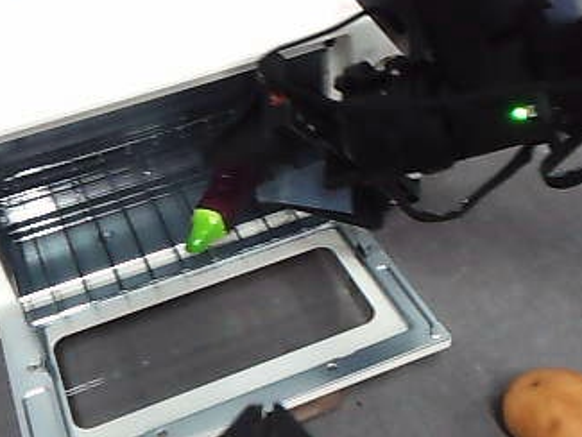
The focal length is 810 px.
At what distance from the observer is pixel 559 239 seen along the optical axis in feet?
2.217

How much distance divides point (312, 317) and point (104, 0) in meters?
0.281

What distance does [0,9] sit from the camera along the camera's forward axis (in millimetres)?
593

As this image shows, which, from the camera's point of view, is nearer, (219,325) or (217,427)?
(217,427)

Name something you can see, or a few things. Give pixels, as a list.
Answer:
- glass door (215,357)

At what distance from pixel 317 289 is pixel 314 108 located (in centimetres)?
18.9

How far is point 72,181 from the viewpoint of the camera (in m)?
0.695

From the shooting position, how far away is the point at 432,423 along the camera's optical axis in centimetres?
55.8

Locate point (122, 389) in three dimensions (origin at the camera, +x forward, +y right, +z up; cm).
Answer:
(59.2, -12.5, -12.7)

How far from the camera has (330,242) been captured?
0.634 m

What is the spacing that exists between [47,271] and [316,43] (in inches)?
10.76

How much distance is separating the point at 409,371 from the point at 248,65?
0.247 meters

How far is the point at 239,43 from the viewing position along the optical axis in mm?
538

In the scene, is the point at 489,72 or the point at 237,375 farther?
the point at 237,375

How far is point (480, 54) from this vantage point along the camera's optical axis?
1.396 feet

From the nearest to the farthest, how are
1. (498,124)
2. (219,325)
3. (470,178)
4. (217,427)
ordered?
(498,124) < (217,427) < (219,325) < (470,178)

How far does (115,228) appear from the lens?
26.31 inches

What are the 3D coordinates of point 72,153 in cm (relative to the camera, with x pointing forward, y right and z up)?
(70.6, -19.0, 5.7)
